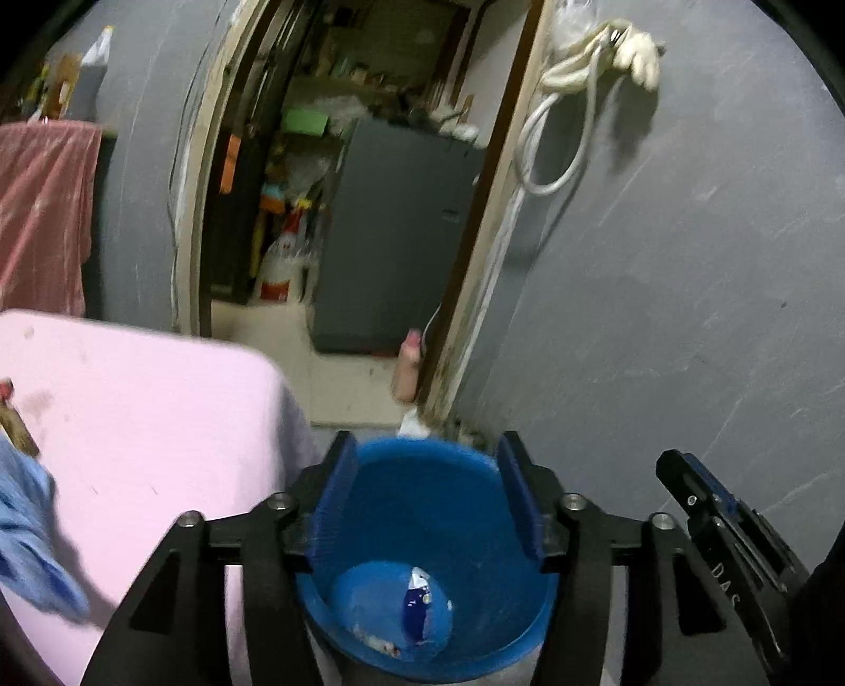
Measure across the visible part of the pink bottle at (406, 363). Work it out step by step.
True size ≈ 24.1 cm
Opposite edges: (401, 402), (411, 329)
Size in the image = √((411 − 401)² + (402 − 329)²) = 74 px
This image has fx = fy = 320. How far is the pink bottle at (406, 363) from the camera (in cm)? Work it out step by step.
Distance from the camera = focal length × true size ÷ size in the image = 320 × 24.1 ÷ 74 = 104.2 cm
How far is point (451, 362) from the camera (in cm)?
90.6
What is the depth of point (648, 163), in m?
0.434
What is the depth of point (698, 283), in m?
0.370
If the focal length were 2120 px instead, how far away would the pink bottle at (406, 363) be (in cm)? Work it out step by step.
Distance from the camera = focal length × true size ÷ size in the image = 2120 × 24.1 ÷ 74 = 690.4 cm
